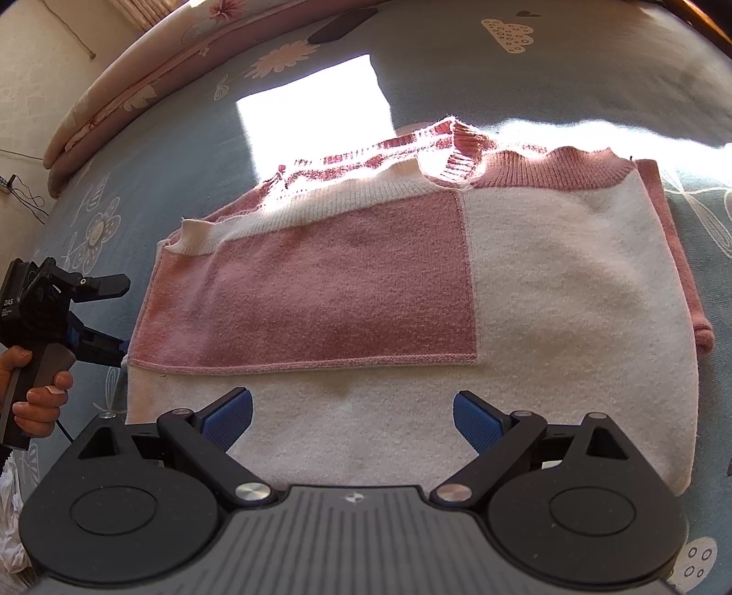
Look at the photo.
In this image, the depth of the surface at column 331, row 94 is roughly 36.8 centimeters.
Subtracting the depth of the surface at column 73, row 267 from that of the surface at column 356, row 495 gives -44.0 centimeters.
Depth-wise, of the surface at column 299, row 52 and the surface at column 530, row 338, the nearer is the surface at column 530, row 338.
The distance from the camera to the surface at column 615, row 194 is 17.9 centimeters.
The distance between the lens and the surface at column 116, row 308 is 36.5 centimeters.
